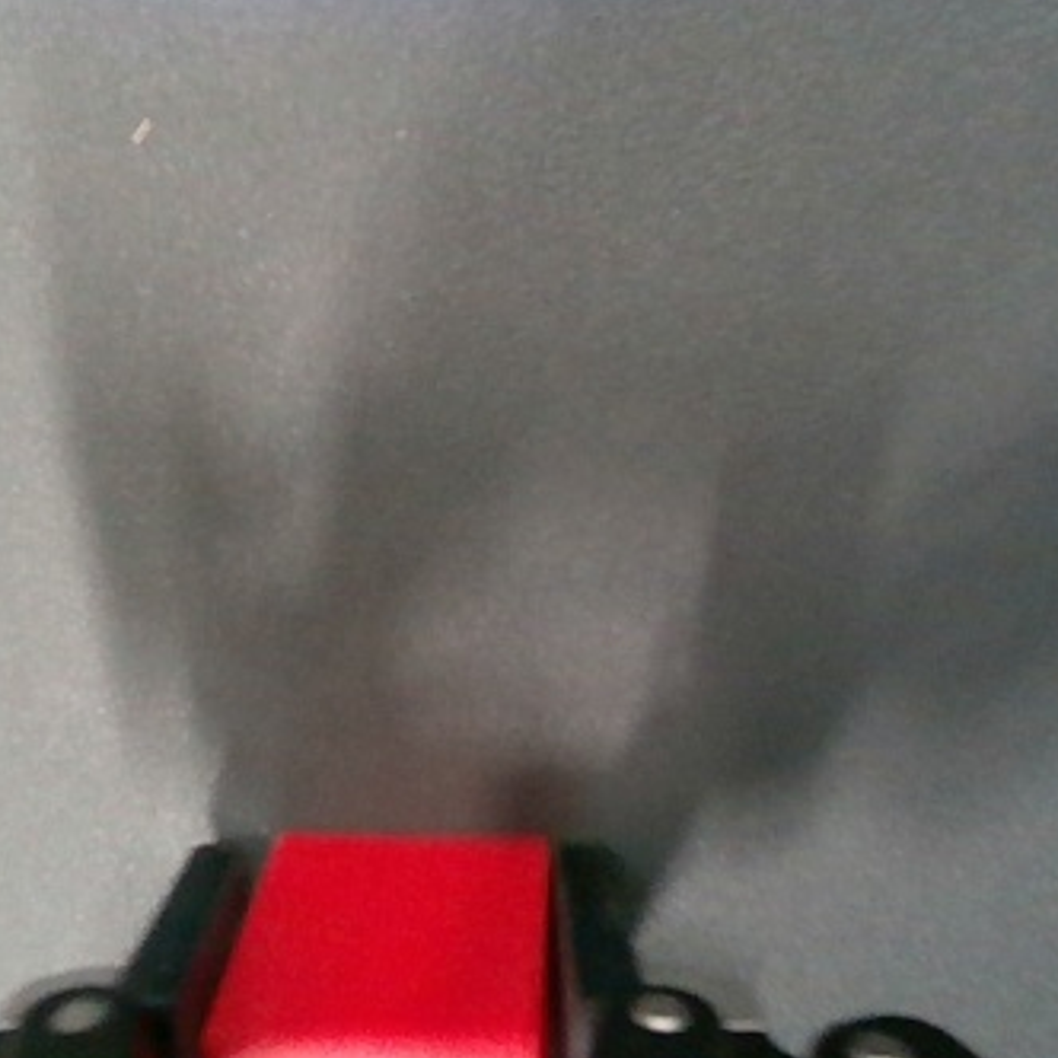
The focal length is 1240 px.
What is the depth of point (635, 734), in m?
0.147
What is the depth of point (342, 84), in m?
0.125
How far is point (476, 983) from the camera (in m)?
0.128
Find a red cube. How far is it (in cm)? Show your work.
Location: (377, 1005)
Edges: (198, 1043), (555, 1052)
Span in the image = sqrt((555 - 198)^2 + (1052 - 1043)^2) = 357 px
Actual span ≈ 3.6 cm
Depth = focal length * actual span / span in the image = 1240 * 3.6 / 357 = 12.5 cm
